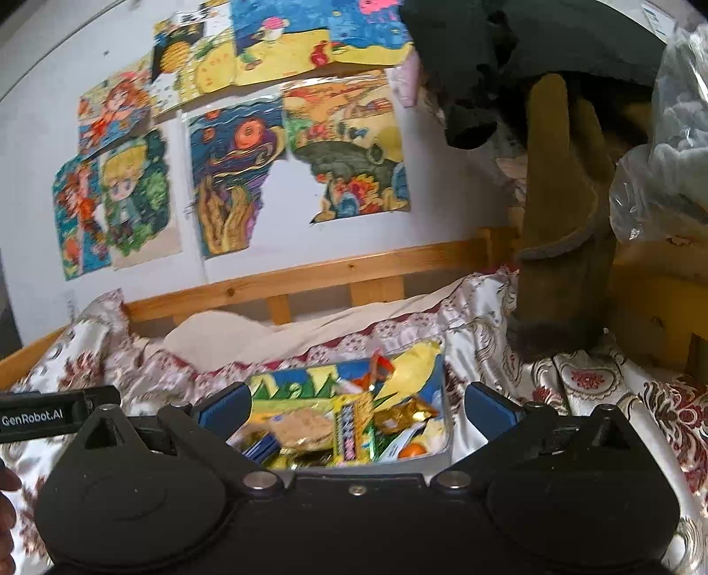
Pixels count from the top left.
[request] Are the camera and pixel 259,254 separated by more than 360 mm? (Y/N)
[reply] Y.
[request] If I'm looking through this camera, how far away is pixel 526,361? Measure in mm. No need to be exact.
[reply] Around 371 mm.
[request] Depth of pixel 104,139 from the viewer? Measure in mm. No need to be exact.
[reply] 656 mm, roughly.
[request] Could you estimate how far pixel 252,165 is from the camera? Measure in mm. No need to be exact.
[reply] Somewhere near 717 mm.
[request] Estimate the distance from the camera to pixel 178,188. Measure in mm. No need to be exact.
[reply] The camera is 719 mm from pixel 178,188.
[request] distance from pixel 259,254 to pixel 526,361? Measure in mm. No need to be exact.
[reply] Roughly 633 mm.
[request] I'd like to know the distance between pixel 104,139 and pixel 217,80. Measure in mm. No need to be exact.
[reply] Around 395 mm.
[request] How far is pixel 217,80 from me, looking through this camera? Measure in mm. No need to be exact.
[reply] Estimated at 636 mm.
